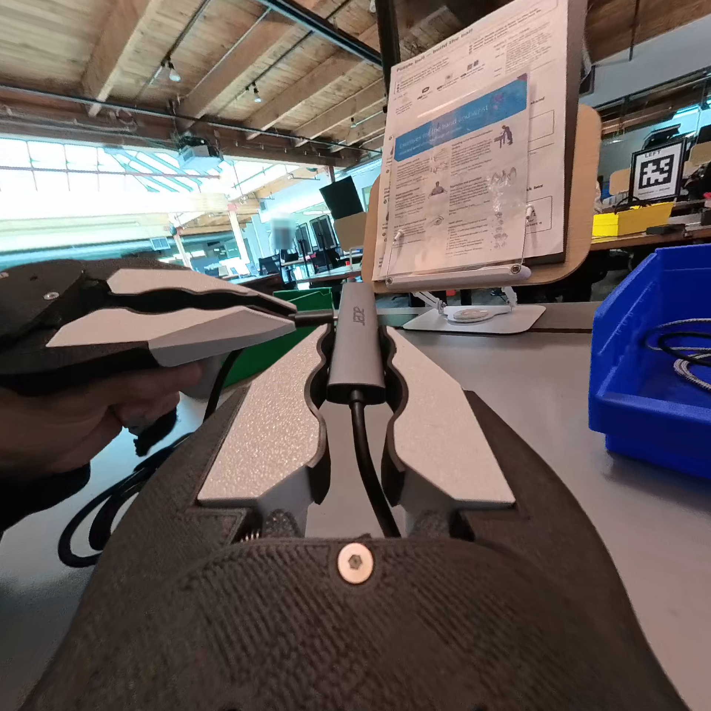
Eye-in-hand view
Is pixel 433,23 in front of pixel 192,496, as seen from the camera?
no
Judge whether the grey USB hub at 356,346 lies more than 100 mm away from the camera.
yes
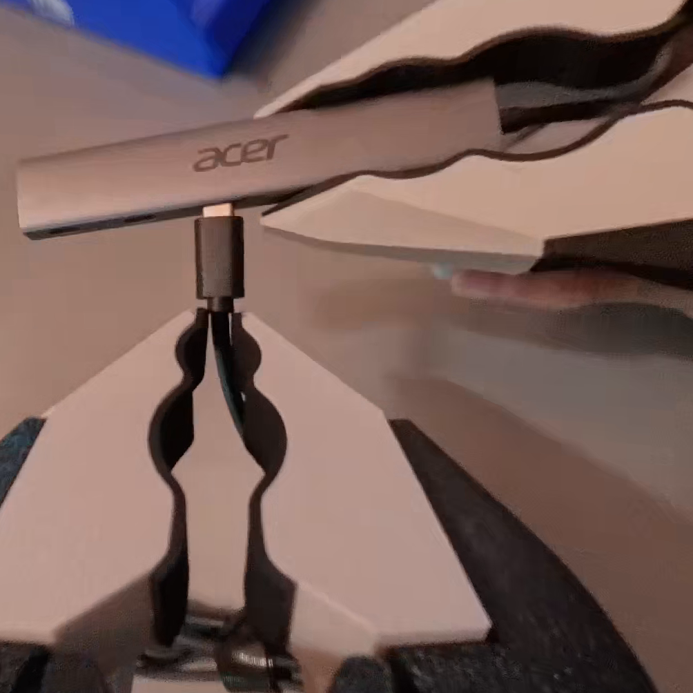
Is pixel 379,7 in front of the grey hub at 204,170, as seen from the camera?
no
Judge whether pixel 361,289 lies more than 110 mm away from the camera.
yes
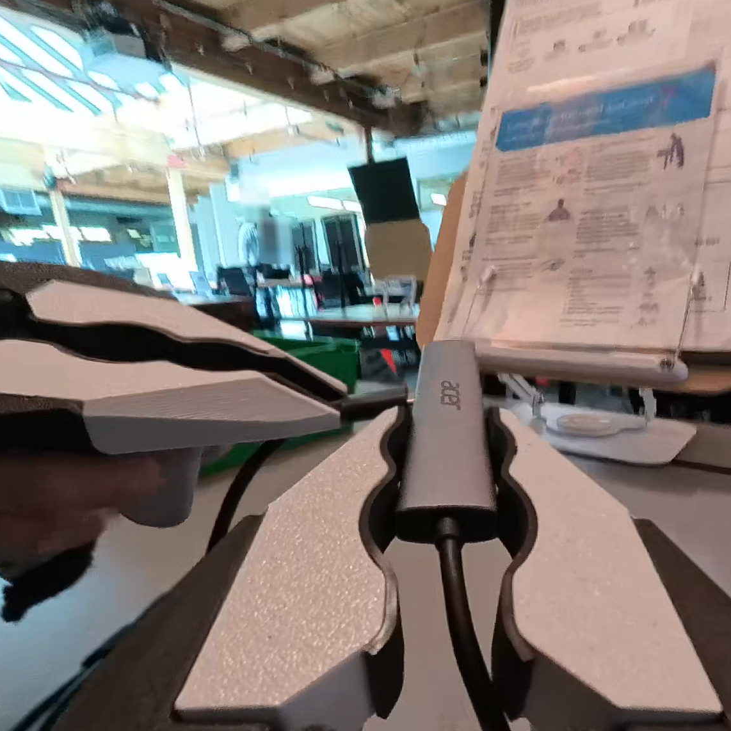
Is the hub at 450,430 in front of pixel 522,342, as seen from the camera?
yes
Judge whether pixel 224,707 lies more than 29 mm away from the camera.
yes
